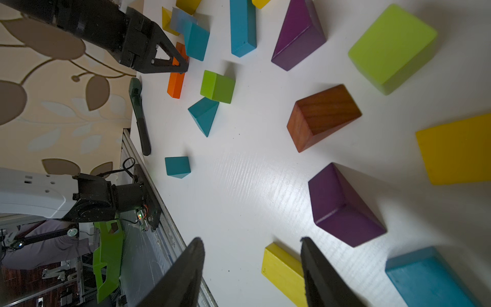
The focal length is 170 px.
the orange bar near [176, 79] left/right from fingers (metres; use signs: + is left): 0.13
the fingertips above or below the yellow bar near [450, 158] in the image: below
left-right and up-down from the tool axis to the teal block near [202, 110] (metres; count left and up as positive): 0.07, 0.03
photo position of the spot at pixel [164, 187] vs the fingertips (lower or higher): higher
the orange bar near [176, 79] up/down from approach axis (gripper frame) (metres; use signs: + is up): 0.06
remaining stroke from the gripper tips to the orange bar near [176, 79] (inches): 10
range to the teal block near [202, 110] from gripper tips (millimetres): 191
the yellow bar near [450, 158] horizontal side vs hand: right
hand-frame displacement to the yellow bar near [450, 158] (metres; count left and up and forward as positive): -0.11, 0.04, 0.02
